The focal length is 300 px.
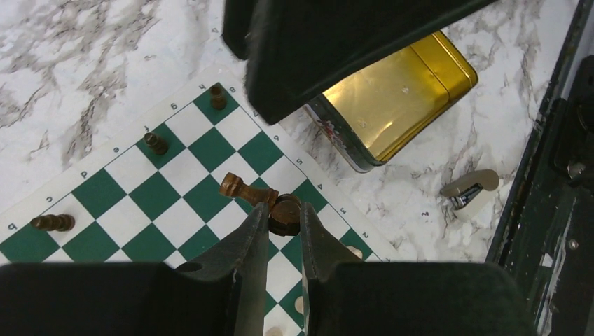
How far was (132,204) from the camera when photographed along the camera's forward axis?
0.30 m

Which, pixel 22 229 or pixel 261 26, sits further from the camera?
pixel 22 229

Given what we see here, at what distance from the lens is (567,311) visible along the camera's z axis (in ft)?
1.19

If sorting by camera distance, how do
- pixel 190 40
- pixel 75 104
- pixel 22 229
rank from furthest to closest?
pixel 190 40, pixel 75 104, pixel 22 229

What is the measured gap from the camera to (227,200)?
1.043ft

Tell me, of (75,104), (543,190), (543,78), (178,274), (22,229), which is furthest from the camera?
(543,78)

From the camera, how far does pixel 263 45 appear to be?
0.08m

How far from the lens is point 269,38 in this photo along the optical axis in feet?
0.25

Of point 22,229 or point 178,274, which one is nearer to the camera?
point 178,274

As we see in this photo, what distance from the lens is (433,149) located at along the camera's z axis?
37.6cm

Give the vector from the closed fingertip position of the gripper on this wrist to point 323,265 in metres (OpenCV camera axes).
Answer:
(0.013, 0.005, -0.074)

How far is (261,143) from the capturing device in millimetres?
336

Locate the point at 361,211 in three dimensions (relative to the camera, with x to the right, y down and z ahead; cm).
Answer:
(6.9, 4.5, 34.3)

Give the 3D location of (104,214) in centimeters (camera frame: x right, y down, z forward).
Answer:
(-19.1, 4.2, 29.5)

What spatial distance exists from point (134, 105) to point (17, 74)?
0.12 meters

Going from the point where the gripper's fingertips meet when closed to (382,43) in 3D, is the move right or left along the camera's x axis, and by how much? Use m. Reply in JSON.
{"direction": "right", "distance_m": 0.030}

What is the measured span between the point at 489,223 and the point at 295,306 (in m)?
0.26

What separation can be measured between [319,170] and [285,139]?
2.01 inches

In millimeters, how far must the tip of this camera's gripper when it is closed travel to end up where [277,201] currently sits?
13

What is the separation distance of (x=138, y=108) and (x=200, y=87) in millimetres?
69

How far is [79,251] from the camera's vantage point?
28.5 centimetres

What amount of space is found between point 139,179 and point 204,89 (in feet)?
0.39

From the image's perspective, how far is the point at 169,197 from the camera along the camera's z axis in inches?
12.13

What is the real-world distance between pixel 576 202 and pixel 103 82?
59.6 cm

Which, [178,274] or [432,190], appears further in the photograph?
[432,190]

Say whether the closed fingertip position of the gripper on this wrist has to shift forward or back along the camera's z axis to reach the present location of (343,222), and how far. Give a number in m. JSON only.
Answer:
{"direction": "forward", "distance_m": 0.187}

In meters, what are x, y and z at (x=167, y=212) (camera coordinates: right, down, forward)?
(-0.133, 0.041, 0.305)
